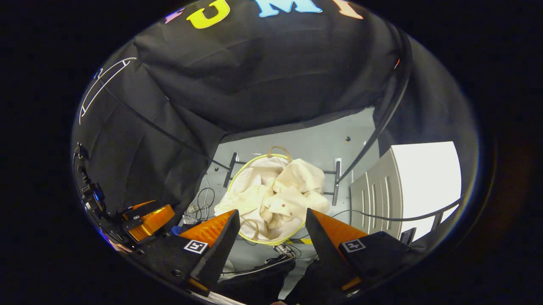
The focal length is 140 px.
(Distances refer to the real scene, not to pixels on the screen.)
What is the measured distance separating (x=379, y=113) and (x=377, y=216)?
98.9 cm

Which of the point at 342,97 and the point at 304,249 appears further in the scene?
the point at 342,97

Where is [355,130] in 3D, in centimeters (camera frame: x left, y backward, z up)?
(-66.8, -93.1, 23.3)

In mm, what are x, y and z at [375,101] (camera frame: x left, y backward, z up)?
(-875, -813, 528)

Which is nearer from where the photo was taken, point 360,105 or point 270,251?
point 270,251

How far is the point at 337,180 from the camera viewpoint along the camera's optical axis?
807mm

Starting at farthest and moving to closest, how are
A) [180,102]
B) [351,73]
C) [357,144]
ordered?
[357,144]
[180,102]
[351,73]

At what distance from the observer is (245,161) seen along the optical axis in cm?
107.1

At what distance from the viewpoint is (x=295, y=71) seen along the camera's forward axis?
0.623 metres

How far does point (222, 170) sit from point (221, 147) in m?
0.251

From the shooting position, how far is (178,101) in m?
0.716

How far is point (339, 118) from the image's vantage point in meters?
0.998

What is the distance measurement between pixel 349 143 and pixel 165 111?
4.556 feet

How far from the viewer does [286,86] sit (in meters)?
0.729

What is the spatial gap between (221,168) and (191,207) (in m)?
0.549

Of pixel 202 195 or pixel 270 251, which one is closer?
pixel 270 251

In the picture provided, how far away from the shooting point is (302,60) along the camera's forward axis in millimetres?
548

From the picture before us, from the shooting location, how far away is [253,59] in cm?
53.7

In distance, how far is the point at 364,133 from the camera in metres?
0.903

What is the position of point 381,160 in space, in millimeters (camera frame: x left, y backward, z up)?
(-418, -398, -20)

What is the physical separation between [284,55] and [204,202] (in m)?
1.363

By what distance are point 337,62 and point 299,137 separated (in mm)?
693

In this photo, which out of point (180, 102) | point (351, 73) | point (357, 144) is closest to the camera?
point (351, 73)
